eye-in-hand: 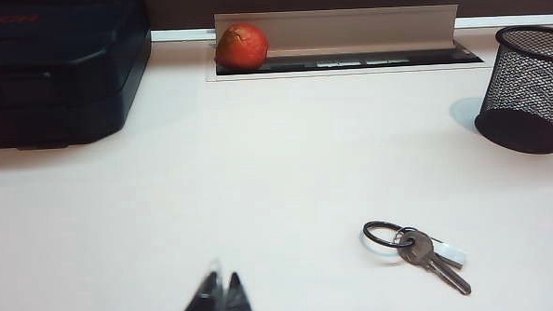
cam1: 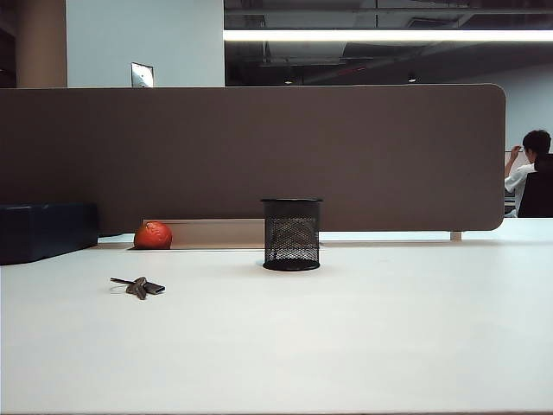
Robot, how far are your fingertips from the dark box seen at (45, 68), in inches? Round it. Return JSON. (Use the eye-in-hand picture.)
{"result_in": 14}
